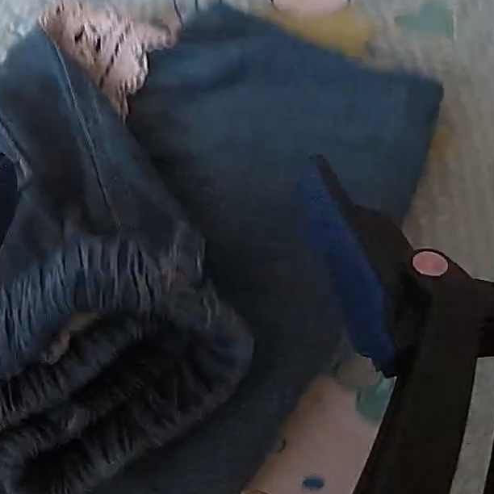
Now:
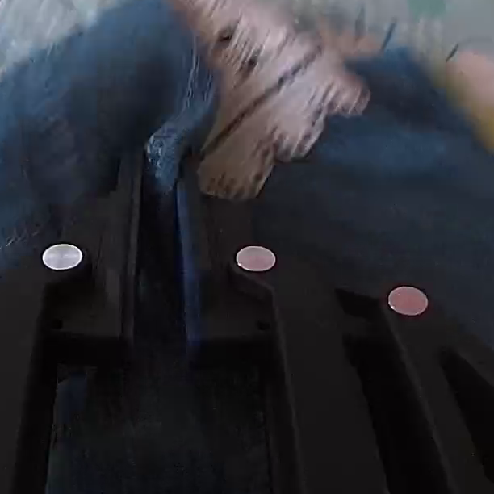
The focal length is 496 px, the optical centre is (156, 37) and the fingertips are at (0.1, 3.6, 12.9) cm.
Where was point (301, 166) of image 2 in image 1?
[149, 95]
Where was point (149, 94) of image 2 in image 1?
[43, 91]
